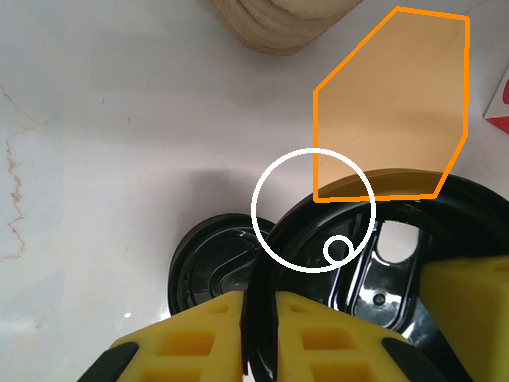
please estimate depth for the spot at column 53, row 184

about 0.229 metres

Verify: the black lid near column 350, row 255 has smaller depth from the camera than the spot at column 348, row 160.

yes

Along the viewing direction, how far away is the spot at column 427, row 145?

about 0.271 metres

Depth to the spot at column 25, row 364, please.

about 0.230 metres

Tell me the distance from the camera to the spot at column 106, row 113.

about 0.233 metres

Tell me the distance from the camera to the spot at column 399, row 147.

about 0.267 metres

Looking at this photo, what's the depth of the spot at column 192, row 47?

about 0.240 metres

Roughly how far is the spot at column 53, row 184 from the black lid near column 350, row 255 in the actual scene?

about 0.221 metres

